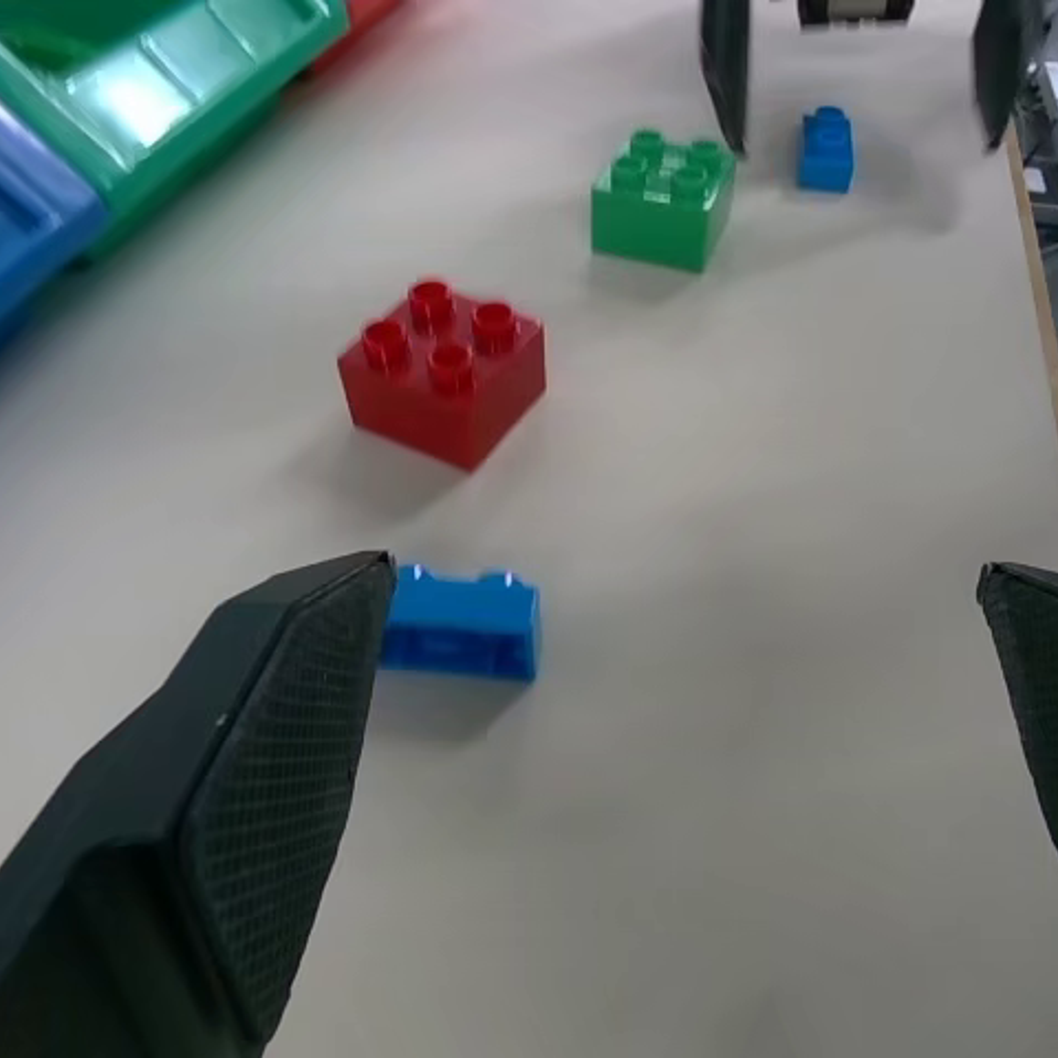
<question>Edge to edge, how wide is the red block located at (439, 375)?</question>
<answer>3.8 centimetres</answer>
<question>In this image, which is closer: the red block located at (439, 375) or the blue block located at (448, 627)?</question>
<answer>the blue block</answer>
